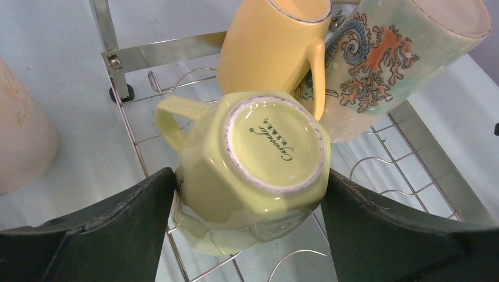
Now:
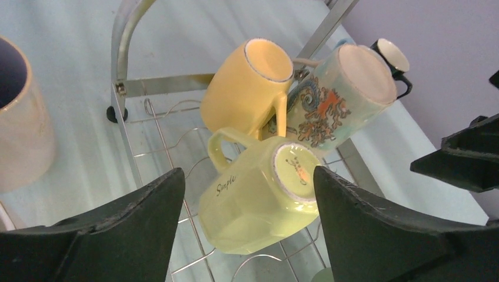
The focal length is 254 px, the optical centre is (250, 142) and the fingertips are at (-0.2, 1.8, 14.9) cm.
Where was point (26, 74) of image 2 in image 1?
out of view
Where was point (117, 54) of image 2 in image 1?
[97, 15]
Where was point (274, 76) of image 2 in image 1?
[305, 16]
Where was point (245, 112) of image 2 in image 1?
[271, 71]
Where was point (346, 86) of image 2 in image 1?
[414, 16]
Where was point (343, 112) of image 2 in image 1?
[406, 59]
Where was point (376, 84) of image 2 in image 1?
[458, 11]
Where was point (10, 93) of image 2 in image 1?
out of view
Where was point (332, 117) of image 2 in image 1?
[390, 68]
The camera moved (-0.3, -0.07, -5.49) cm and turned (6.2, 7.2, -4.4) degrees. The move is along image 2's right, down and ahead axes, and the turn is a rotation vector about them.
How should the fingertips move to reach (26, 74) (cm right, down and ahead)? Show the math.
Same point in image 1: out of view, so can't triangulate
Depth: about 17.6 cm
Right of the camera: about -15.7 cm
Down from the camera: about -4.7 cm
From the fingertips = (right, down, depth) - fingertips = (-15.7, -4.7, 17.6) - (-0.2, 1.8, 14.9) = (-15.5, -6.5, 2.7) cm
Between the fingers? no
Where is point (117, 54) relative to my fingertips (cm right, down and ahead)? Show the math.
Same point in image 1: (97, 15)
Lens distortion: small
Corrected for the turn = (97, 15) rotated by (-6.2, -7.2, 4.4) degrees = (69, 26)
Parallax in x = 69 - 117 = -48 px
Pixels from centre = 69 - 250 = -181 px
Depth = (focal length * move right - pixels from centre * move ahead) / parallax = (254 * (-0.3) - (-181) * (-5.49)) / (-48) = (-76.2 - 993.69) / (-48) = -1069.89 / (-48) = 22.3 cm
Right of the camera = (x - centre x) * depth / focal length = (117 - 250) * 22.3 / 254 = -11.7 cm
Down from the camera = (y - centre y) * depth / focal length = (54 - 142) * 22.3 / 254 = -7.7 cm
From the fingertips = (right, down, depth) - fingertips = (-11.7, -7.7, 22.3) - (-0.2, 1.8, 14.9) = (-11.5, -9.5, 7.4) cm
Between the fingers? no
